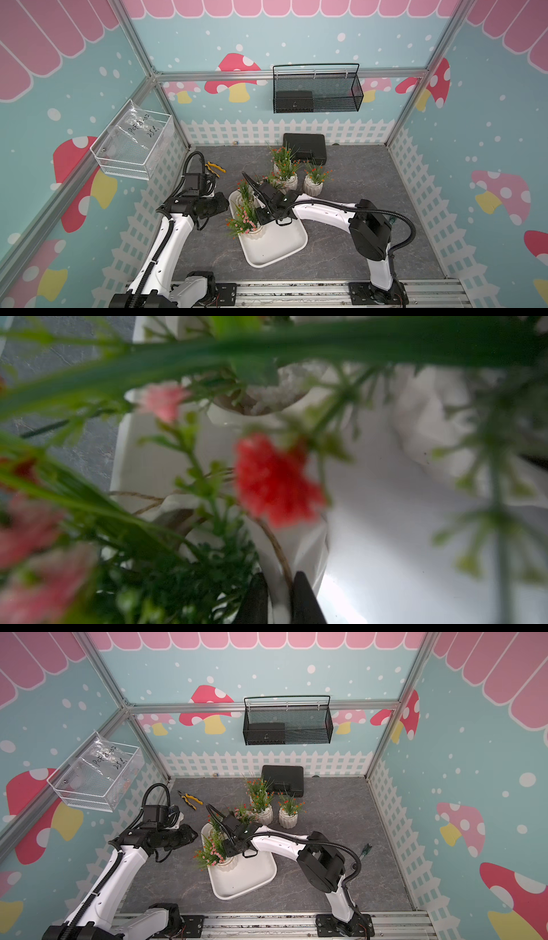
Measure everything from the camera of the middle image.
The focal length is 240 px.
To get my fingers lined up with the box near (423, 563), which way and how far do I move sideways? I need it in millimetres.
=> Right 86 mm.
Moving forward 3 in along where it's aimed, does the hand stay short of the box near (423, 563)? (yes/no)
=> No.
